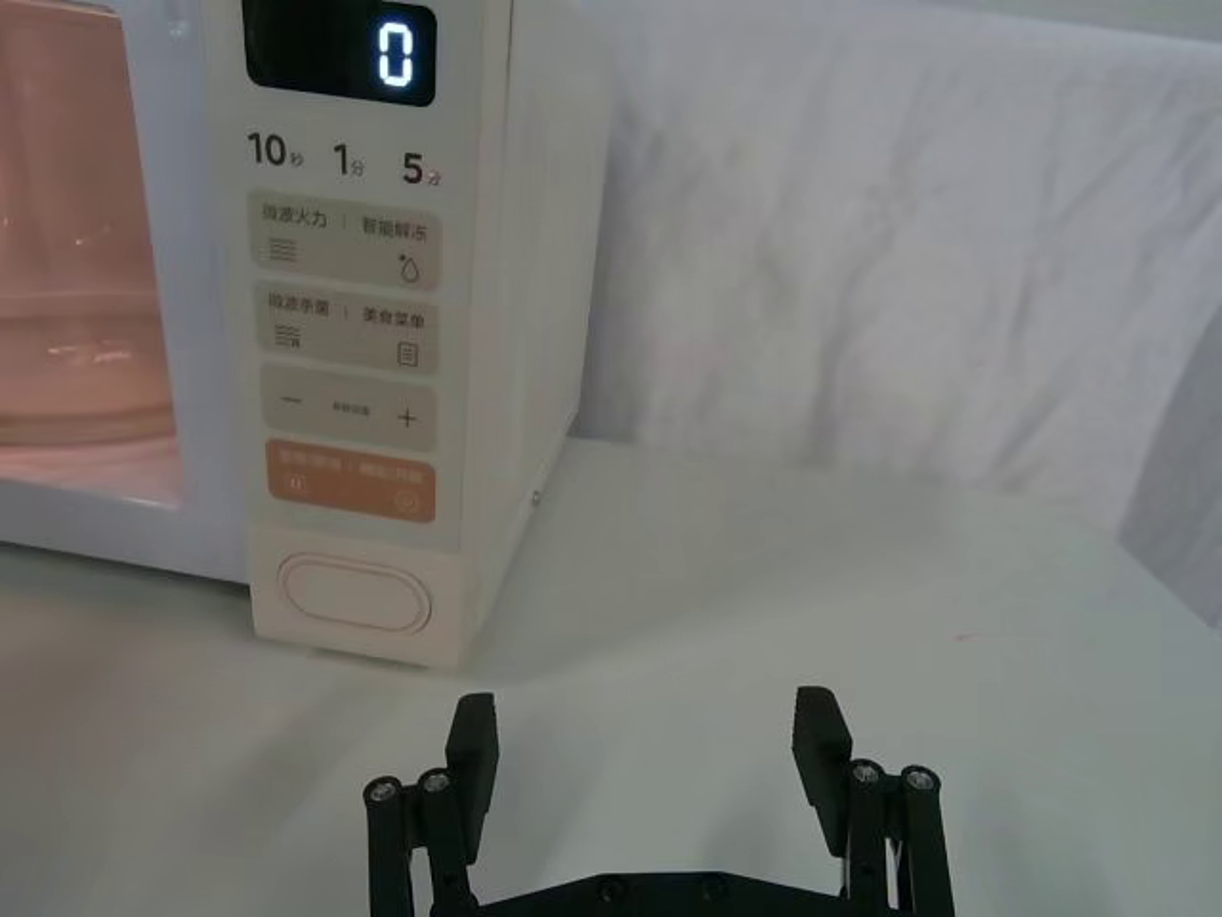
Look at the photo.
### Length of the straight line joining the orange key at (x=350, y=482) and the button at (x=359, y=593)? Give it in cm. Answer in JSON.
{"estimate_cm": 4.5}

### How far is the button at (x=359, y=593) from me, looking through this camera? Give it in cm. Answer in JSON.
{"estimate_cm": 27.0}

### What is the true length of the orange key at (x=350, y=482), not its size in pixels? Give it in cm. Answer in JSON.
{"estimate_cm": 5.8}

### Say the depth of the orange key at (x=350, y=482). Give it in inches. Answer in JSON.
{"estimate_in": 9.9}

